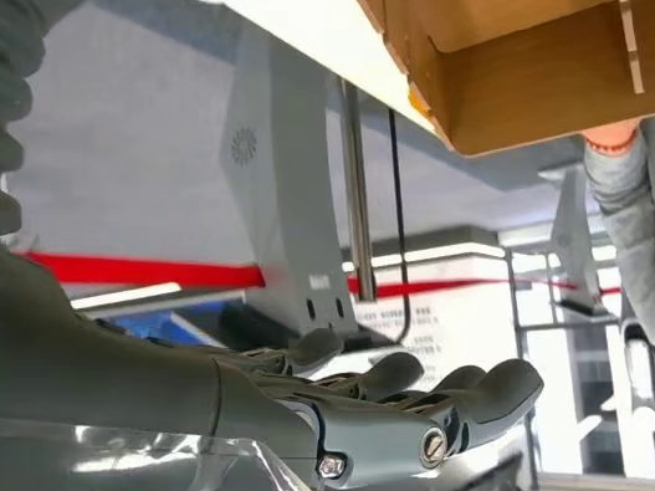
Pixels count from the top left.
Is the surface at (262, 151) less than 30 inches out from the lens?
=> no
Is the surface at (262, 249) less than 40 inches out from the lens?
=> no
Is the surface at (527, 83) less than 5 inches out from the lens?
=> no
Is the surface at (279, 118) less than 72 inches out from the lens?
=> yes
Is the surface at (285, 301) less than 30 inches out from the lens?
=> no
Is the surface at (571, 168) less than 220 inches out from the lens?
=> yes
